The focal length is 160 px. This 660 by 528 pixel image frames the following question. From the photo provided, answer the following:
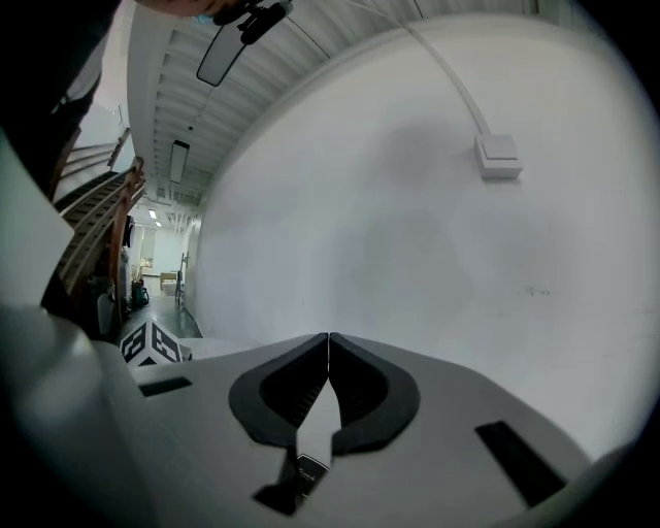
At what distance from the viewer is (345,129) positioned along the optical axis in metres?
0.444

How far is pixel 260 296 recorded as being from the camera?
0.649 metres

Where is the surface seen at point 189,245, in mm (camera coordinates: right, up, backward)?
(-2914, 278, -2539)

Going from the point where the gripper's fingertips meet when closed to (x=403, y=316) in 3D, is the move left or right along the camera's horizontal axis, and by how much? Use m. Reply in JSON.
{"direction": "right", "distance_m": 0.160}

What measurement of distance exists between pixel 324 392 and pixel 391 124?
76.4 centimetres

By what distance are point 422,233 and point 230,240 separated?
3.632 ft

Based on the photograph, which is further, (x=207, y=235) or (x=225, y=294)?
(x=207, y=235)

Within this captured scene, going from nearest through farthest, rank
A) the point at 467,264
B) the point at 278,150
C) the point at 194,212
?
the point at 467,264, the point at 278,150, the point at 194,212

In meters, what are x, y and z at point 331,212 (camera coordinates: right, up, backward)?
(-0.001, 0.137, -0.447)

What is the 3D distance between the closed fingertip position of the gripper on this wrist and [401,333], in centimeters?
27.2

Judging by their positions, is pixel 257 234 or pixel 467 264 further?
pixel 257 234

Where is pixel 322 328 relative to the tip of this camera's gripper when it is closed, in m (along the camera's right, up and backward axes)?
(-0.020, -0.146, -0.322)

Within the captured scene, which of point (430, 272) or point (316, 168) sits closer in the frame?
point (430, 272)

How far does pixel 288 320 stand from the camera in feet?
1.715

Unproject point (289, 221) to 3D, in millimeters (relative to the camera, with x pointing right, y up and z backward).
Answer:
(-159, 144, -567)

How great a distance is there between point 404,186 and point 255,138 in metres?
1.317

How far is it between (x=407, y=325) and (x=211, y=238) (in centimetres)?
175.7

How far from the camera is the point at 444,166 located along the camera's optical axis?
26.8 cm

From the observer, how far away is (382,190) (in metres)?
0.357

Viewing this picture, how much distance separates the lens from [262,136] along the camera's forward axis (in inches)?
35.82

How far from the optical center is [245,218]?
0.832 m

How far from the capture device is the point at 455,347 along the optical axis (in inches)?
9.18

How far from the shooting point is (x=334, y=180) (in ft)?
1.480

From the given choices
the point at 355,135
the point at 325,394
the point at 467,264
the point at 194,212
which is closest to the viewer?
the point at 467,264

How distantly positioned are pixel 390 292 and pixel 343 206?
25.7 centimetres

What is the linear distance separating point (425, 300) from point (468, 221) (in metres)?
0.179

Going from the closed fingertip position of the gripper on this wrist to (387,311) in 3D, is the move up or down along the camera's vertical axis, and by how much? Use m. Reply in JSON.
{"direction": "down", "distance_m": 0.063}
